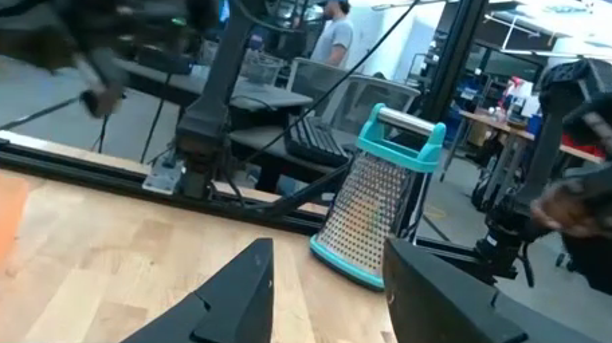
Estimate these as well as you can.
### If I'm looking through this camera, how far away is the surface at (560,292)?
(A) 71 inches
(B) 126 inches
(B) 126 inches

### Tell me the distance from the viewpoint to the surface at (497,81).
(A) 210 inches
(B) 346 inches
(A) 210 inches

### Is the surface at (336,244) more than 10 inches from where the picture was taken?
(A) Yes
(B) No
(A) Yes

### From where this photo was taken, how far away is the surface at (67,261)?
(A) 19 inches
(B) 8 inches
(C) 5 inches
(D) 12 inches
(A) 19 inches

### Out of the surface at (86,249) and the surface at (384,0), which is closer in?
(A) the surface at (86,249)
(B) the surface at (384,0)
(A) the surface at (86,249)

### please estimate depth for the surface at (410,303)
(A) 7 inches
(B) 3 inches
(B) 3 inches

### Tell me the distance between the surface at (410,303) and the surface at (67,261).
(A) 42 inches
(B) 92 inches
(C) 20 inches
(C) 20 inches

